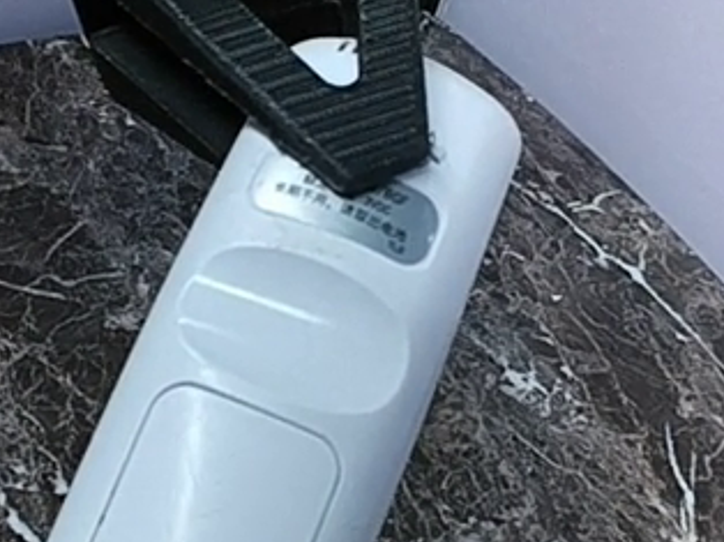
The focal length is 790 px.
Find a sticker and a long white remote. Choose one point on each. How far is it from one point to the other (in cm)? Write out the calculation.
Sticker: at (393, 220), depth ≈ 11.2 cm
Long white remote: at (238, 476), depth ≈ 10.3 cm
Difference across the image ≈ 4.2 cm
Depth difference = 11.2 − 10.3 = 0.9 cm
Straight-line distance = √(difference across the image² + depth difference²) = √(4.2² + 0.9²) = 4.3 cm
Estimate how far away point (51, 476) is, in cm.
31.6
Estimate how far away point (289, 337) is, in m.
0.11
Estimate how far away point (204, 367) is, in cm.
10.7
